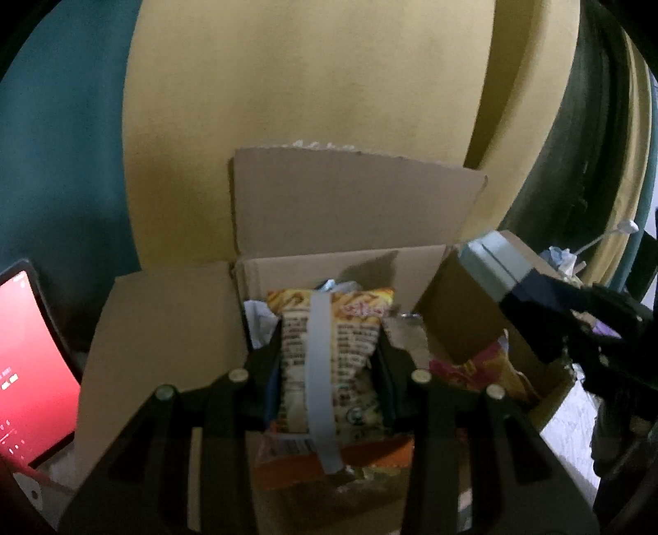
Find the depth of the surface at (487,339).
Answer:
approximately 25.2 cm
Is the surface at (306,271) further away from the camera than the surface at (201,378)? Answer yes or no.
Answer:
yes
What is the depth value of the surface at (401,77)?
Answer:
approximately 14.5 cm
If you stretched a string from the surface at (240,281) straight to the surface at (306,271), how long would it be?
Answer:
approximately 6.7 cm
